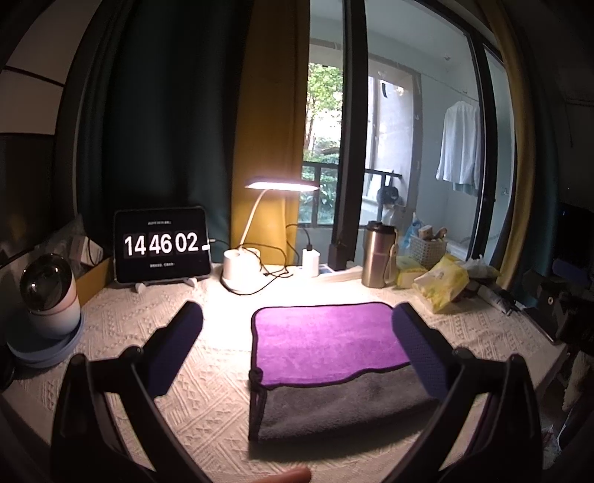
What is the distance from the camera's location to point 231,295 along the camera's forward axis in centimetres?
47.9

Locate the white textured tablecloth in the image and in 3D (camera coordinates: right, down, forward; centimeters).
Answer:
[208, 394], at (-11.1, 19.8, 22.7)

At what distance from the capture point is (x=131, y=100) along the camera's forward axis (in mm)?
394

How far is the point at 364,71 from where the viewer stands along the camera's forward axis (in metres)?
0.60

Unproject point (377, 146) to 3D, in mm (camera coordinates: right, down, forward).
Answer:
(1058, -1205, 2635)

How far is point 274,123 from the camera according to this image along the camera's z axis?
0.48 meters

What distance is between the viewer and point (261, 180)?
36.3cm

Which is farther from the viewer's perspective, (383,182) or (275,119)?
(383,182)

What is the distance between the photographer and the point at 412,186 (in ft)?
7.22

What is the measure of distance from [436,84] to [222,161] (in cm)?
267.0

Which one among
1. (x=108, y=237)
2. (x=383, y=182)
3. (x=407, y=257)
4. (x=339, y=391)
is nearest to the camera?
(x=339, y=391)

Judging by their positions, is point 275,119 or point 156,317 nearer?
point 156,317

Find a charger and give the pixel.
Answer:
(311, 260)

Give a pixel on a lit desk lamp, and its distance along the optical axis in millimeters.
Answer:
(241,266), 524 millimeters

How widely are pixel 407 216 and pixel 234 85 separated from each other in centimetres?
232.0

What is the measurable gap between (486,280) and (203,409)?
2.464ft

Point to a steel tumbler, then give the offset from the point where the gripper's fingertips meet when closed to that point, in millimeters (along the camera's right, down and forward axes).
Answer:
(379,255), offset (207, 2, 402)

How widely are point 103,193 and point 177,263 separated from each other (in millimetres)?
316

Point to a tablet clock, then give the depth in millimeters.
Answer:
(162, 245), 481 millimeters

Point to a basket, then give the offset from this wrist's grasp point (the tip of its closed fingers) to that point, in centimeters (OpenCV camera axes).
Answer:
(427, 251), offset (39.2, -0.2, 46.1)

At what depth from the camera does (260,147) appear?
50.0 centimetres

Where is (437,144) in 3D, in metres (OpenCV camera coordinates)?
(1.583, -1.066, 2.005)

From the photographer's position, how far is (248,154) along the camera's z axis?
1.651ft
